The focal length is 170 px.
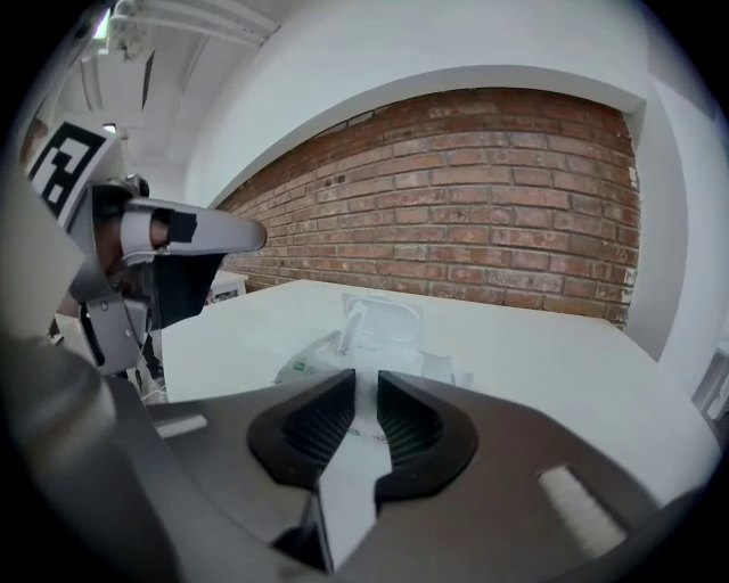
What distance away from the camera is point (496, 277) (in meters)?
0.412

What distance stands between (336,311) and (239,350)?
0.777ft

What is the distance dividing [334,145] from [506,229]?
0.680 m

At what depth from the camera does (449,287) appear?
0.489 metres

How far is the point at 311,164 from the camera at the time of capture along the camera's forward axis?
2.105 ft

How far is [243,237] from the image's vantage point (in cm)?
10.8

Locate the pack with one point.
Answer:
(376, 347)

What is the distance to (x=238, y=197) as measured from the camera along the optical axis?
1069 mm

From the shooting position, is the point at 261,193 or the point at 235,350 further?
the point at 261,193

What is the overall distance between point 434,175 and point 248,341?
62.4cm

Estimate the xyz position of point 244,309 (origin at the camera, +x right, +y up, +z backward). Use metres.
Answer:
(-0.361, -0.059, -0.444)

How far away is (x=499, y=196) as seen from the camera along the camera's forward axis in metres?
0.357

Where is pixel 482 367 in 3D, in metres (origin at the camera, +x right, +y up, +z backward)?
(0.168, -0.113, -0.209)

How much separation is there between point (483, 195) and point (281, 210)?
2.935 ft

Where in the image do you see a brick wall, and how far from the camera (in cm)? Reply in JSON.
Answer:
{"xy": [490, 195], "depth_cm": 36.9}

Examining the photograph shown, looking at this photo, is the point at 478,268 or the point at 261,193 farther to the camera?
the point at 261,193

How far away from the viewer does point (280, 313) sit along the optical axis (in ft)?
1.364

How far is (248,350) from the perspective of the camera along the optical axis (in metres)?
0.262

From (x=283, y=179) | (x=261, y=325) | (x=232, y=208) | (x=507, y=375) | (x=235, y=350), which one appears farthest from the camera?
(x=232, y=208)
